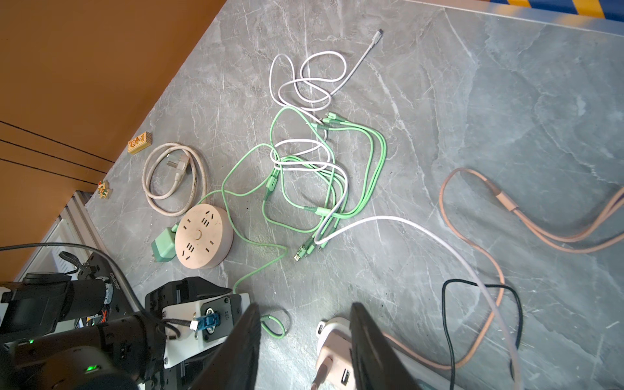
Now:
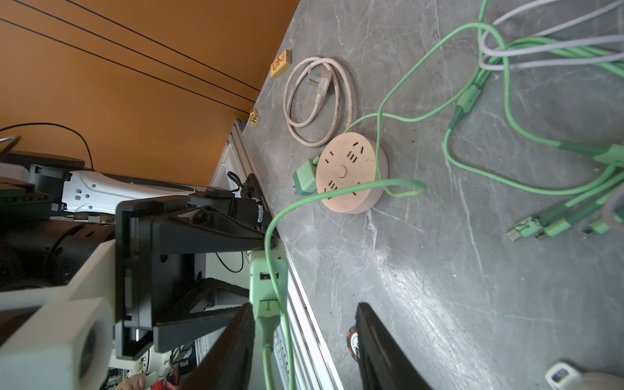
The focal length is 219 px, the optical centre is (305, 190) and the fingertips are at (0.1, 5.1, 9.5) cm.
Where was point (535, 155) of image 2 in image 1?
[301, 213]
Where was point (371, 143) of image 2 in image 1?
[219, 211]
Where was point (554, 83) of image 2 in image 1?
[303, 177]
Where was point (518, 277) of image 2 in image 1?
[301, 281]
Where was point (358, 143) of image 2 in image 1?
[210, 211]
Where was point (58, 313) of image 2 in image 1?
out of view
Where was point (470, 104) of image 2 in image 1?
[272, 186]
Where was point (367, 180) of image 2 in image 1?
[216, 239]
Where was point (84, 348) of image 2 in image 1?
out of view
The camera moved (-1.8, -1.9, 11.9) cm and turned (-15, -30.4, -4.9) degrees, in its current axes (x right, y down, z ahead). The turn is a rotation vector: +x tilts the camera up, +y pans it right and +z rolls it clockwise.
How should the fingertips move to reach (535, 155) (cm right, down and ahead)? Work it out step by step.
Same point in image 1: (301, 213)
Lens distortion: small
With the camera's turn undone = (301, 213) rotated by (15, 30.4, 4.9) degrees = (430, 158)
Parallax in x = 430 − 535 = -105 px
Pixels from centre = 430 − 305 = 125 px
Depth = (focal length × move right − pixels from centre × move ahead) / parallax = (219 × (-1.8) − 125 × 11.9) / (-105) = (-394.2 − 1487.5) / (-105) = -1881.7 / (-105) = 17.9 cm
Right of the camera ≈ 18.9 cm
Down from the camera ≈ -2.7 cm
From the fingertips = (right, down, depth) − fingertips = (18.9, -2.7, 17.9) − (0.1, 5.1, 9.5) = (18.8, -7.8, 8.4) cm
If I closed now, would that point be between the fingertips? no
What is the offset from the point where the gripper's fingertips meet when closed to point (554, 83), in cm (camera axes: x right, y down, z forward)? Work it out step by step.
Same point in image 1: (303, 177)
Lens distortion: small
With the camera's turn undone = (303, 177) rotated by (15, 30.4, 4.9) degrees = (440, 114)
Parallax in x = 440 − 554 = -114 px
Pixels from centre = 440 − 305 = 135 px
Depth = (focal length × move right − pixels from centre × move ahead) / parallax = (219 × (-1.8) − 135 × 11.9) / (-114) = (-394.2 − 1606.5) / (-114) = -2000.7 / (-114) = 17.6 cm
Right of the camera ≈ 20.1 cm
Down from the camera ≈ -8.0 cm
From the fingertips = (right, down, depth) − fingertips = (20.1, -8.0, 17.6) − (0.1, 5.1, 9.5) = (20.0, -13.1, 8.1) cm
If I closed now, would that point be between the fingertips? no
